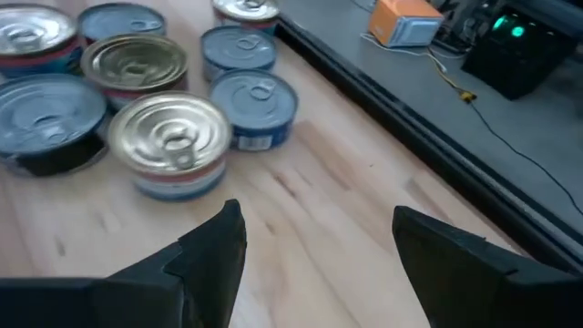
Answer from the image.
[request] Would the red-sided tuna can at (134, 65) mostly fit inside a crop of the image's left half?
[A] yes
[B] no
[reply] [A] yes
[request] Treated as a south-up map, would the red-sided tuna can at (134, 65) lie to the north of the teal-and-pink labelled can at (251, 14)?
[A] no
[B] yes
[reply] [B] yes
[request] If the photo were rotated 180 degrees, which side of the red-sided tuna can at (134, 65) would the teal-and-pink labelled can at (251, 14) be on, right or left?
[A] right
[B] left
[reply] [B] left
